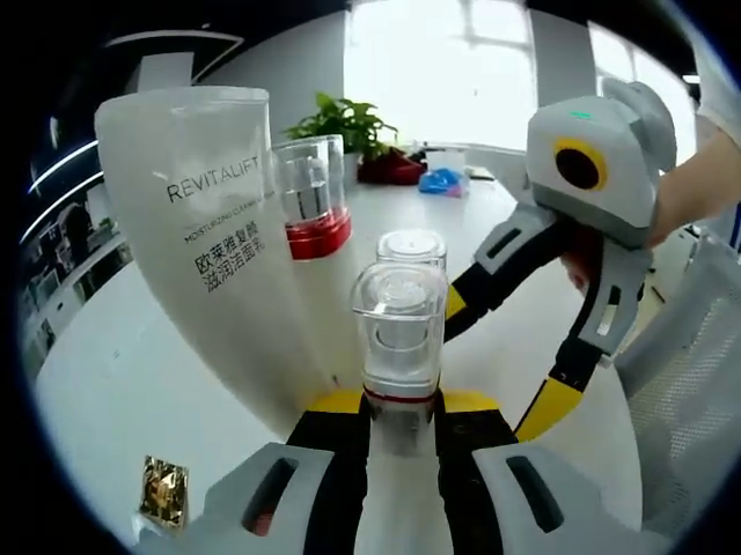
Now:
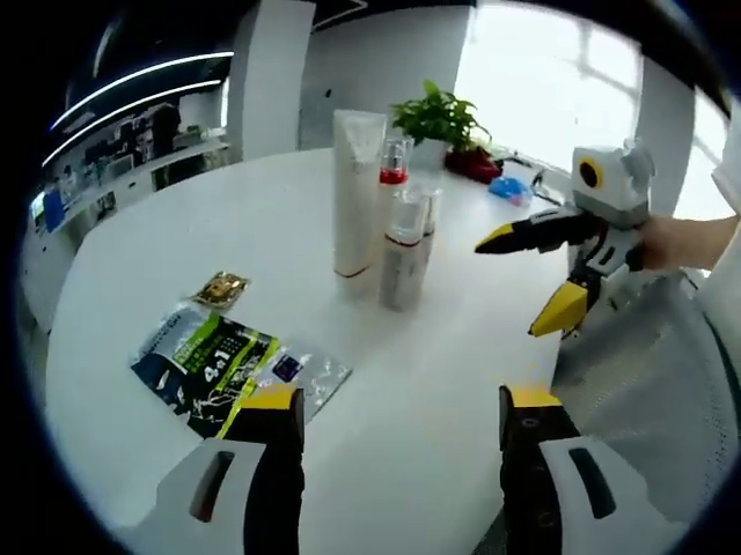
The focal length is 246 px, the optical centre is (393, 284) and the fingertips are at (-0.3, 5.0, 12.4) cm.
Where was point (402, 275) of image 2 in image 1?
[420, 431]
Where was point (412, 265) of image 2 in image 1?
[429, 414]
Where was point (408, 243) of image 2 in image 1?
[419, 397]
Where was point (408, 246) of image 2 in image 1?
[421, 402]
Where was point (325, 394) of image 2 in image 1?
out of view
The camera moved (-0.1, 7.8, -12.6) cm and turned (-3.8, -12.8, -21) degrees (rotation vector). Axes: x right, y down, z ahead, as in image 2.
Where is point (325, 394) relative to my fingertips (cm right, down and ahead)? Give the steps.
Match in image 1: out of view, so can't triangulate
Depth by eye ≈ 17.5 cm
Right of the camera ≈ -5.4 cm
Down from the camera ≈ 8.7 cm
Offset = (right, down, depth) - fingertips = (-5.4, 8.7, 17.5) - (-0.3, 5.0, 12.4) = (-5.1, 3.7, 5.1) cm
Between the fingers? no
